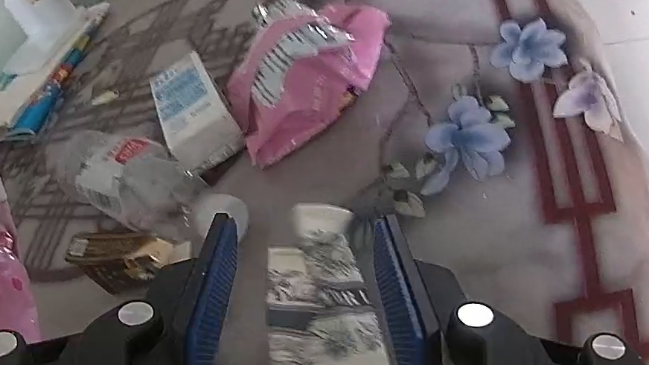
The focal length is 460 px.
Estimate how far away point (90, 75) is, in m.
0.570
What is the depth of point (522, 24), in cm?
31.1
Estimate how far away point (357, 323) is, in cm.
20.2
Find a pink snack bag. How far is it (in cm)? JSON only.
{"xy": [304, 77], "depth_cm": 28.8}
